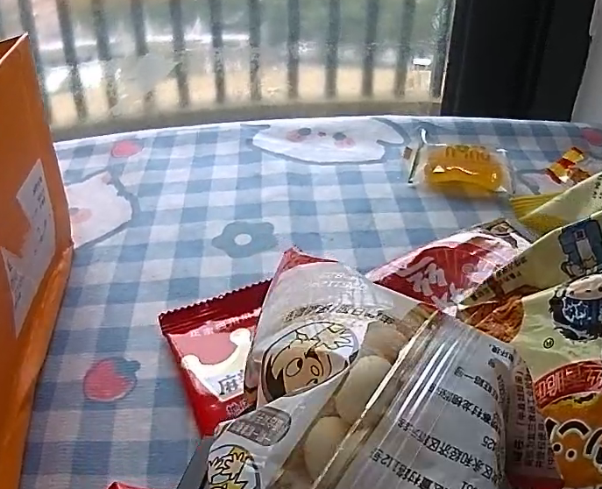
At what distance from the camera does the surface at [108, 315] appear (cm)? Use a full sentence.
The z-distance from the camera to the surface at [108, 315] is 23.0 cm.
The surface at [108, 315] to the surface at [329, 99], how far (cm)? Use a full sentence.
In the real scene, the surface at [108, 315] and the surface at [329, 99] are separated by 189.7 cm, point to point.
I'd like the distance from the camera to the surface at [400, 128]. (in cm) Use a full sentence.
Along the camera's viewing axis, the surface at [400, 128] is 36.1 cm out.
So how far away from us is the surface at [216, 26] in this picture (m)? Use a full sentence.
From the viewpoint of this photo, the surface at [216, 26] is 1.829 m away.
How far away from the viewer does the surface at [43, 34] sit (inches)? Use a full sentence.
Relative to the camera, the surface at [43, 34] sits at a depth of 69.1 in.
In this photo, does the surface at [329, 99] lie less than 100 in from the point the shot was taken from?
yep
